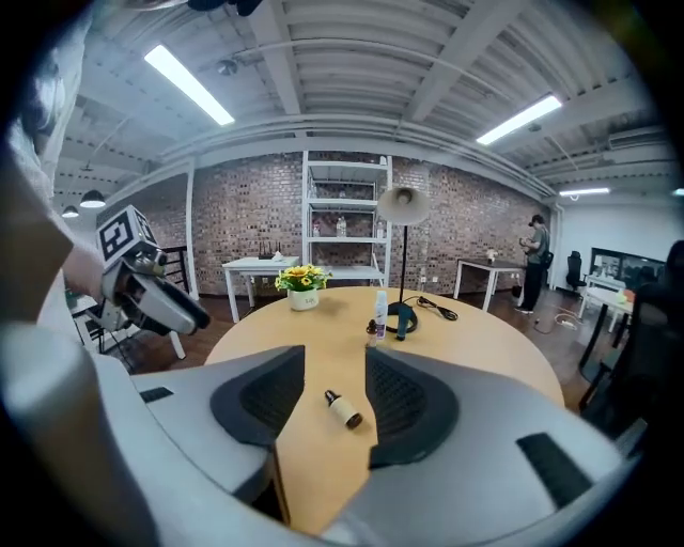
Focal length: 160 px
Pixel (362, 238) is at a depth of 1.80m.
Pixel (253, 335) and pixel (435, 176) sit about 3.20m from each other.
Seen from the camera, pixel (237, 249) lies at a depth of 2.40m.
